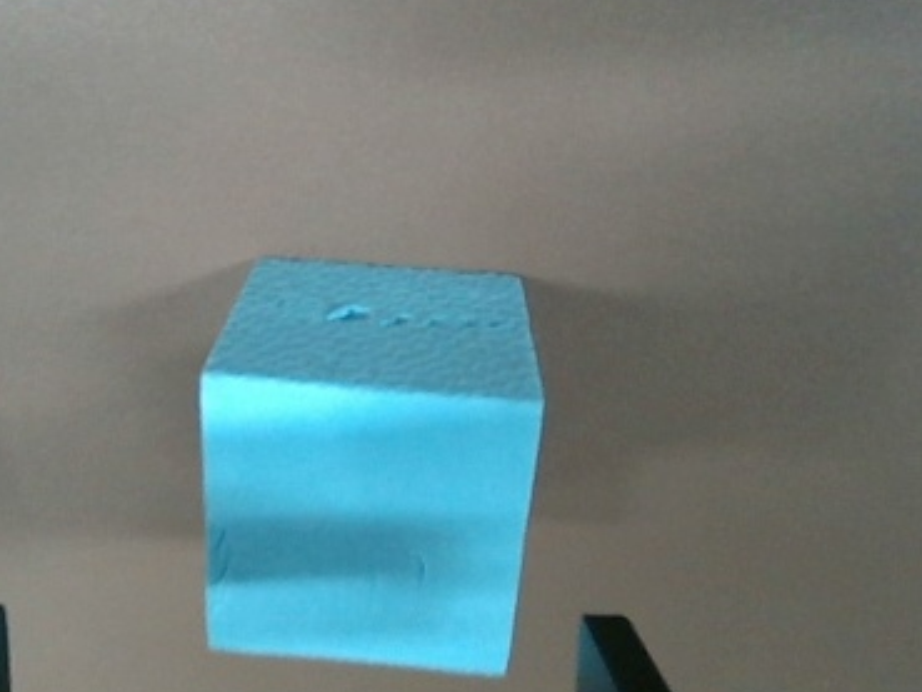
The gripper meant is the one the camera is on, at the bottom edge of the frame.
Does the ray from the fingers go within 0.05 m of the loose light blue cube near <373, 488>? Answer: yes
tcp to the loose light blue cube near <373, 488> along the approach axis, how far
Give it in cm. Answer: 1.1 cm
